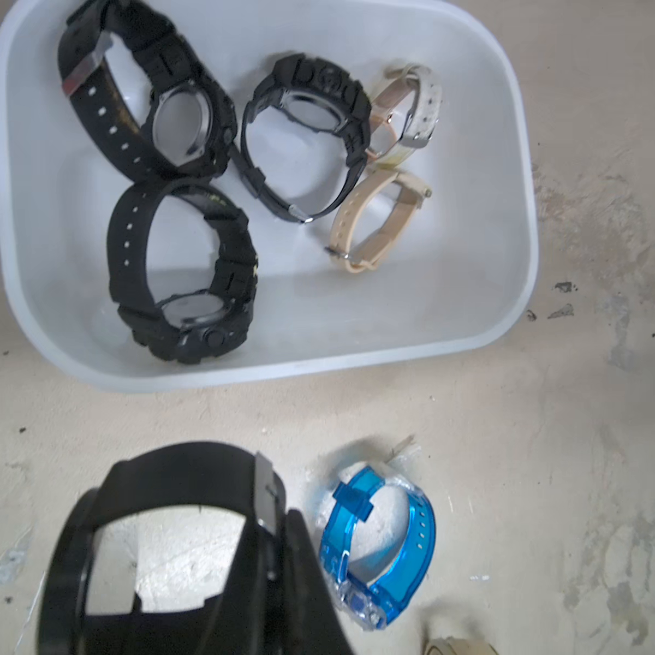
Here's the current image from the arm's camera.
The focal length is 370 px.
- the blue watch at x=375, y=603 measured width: 2.6 inches.
